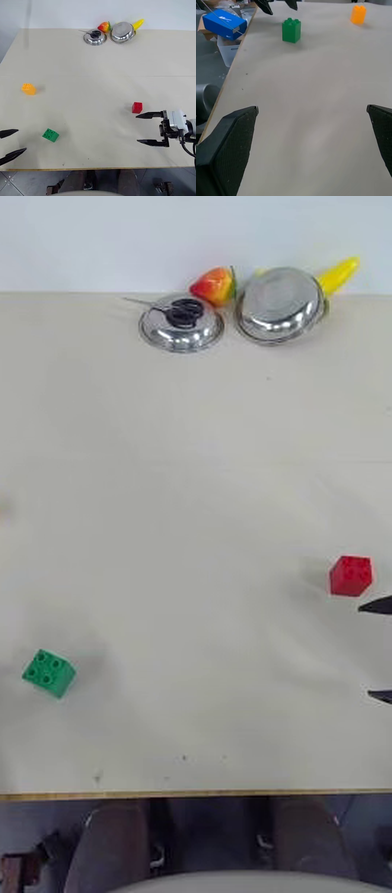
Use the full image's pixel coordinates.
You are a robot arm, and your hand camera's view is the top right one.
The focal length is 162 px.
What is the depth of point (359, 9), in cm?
42.7
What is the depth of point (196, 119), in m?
0.361
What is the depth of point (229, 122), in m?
0.072
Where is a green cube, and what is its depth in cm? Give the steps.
Position in the image: (291, 30)
Edge pixels: (290, 41), (291, 18)
Apparent size = √((291 - 290)² + (41 - 18)²) = 23 px
True size ≈ 4.5 cm
Depth = focal length × true size / apparent size = 162 × 4.5 / 23 = 31.7 cm
